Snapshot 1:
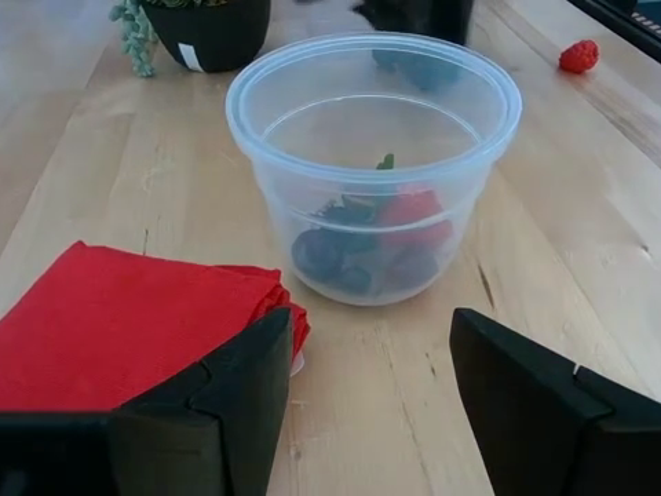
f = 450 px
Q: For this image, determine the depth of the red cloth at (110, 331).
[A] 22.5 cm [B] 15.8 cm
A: [B]
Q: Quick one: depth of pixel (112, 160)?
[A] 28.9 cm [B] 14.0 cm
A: [A]
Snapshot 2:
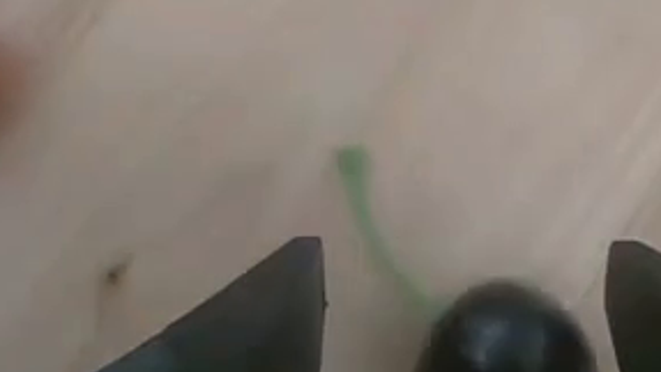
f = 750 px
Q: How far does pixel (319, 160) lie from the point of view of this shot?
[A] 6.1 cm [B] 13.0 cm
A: [B]
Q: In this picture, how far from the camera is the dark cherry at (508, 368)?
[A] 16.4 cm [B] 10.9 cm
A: [B]
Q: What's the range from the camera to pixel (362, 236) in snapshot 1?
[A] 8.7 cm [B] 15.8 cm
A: [B]
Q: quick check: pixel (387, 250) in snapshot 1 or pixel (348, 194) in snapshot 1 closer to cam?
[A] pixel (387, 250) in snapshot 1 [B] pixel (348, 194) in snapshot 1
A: [B]
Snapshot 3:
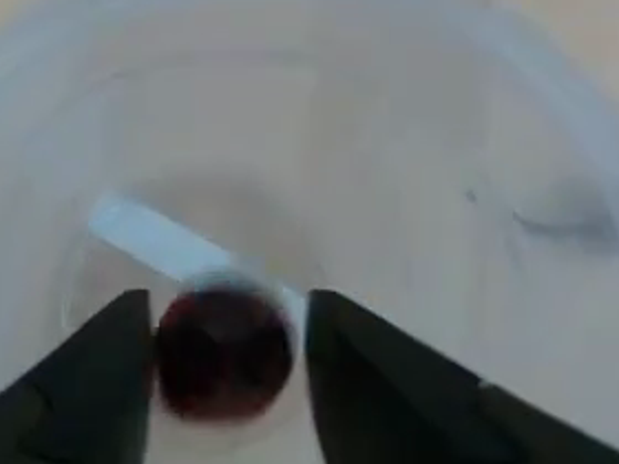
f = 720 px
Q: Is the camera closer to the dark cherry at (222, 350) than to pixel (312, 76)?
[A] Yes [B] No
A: [A]
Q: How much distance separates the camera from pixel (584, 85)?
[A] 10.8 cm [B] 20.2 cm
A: [B]
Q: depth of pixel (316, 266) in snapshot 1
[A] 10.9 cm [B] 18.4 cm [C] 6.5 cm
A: [B]
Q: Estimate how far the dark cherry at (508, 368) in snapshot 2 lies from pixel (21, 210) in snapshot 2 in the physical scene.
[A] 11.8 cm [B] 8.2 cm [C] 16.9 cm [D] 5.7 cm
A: [B]
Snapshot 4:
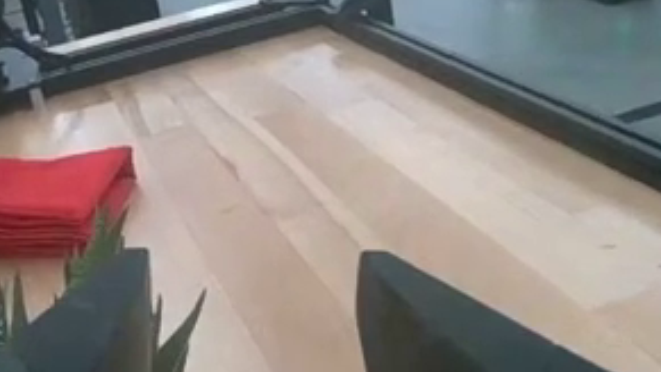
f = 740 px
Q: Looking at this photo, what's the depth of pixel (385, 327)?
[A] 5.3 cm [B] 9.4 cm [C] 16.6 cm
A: [B]
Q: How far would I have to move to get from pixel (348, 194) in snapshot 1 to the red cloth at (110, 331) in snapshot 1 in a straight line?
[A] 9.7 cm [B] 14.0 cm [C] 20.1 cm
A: [A]
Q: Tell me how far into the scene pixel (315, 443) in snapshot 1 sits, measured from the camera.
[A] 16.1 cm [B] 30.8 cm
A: [A]
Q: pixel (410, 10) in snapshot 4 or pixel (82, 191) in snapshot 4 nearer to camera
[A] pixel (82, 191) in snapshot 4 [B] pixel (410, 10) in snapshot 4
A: [A]
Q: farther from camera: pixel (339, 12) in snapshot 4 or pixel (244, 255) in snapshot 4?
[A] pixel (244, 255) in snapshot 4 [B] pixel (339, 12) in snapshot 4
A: [B]
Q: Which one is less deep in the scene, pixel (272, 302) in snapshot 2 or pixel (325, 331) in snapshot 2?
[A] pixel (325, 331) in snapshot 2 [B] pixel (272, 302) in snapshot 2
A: [B]
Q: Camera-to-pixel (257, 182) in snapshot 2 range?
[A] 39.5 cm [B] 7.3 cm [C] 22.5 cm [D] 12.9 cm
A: [D]
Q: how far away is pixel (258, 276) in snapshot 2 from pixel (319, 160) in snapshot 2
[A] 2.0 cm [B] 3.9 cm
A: [B]
